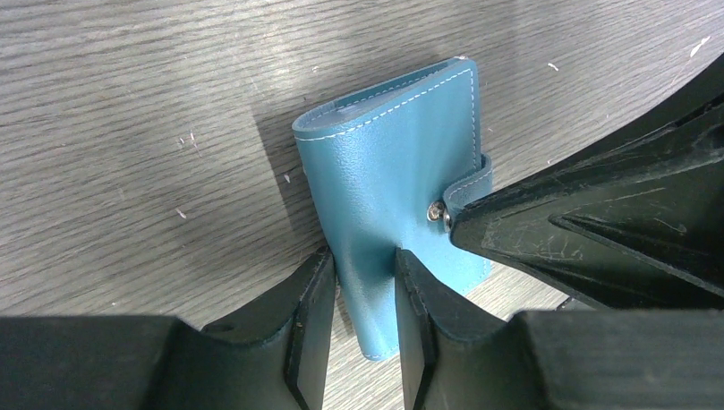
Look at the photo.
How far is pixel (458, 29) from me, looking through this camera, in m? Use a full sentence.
The range from the camera to pixel (458, 29) is 0.150 m.
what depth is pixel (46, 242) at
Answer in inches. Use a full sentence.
The depth of pixel (46, 242) is 4.0 in.
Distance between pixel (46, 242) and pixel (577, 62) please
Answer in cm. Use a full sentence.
Measured point to point, pixel (46, 242) and pixel (577, 62) are 23.2 cm apart.
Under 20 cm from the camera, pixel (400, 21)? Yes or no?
Yes
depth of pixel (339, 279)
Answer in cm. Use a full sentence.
In camera coordinates, pixel (339, 279) has a depth of 14.1 cm.
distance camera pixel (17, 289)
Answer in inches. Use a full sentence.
Measured from the camera, pixel (17, 289) is 4.0 in away.
